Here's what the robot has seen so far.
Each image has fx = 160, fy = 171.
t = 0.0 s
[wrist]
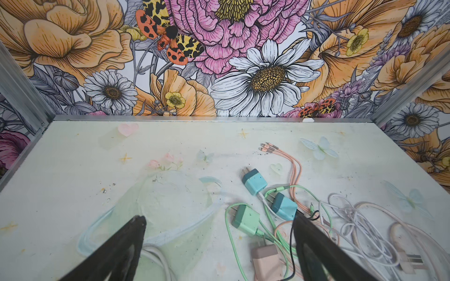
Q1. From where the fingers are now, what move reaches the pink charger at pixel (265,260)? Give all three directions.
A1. Right by 7.9 cm, down by 20.6 cm, forward by 8.6 cm

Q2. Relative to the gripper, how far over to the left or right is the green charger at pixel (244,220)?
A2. Right by 5.1 cm

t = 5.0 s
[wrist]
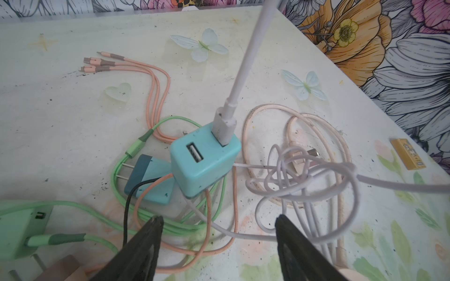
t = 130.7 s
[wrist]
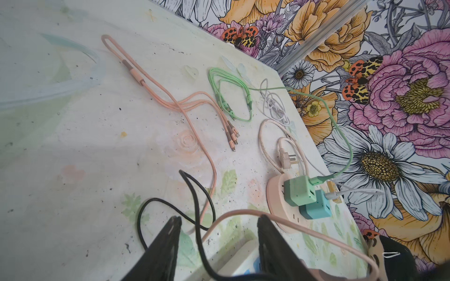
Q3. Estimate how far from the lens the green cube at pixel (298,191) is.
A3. 27.4 cm

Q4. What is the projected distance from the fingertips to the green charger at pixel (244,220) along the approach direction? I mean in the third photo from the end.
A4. 14.2 cm

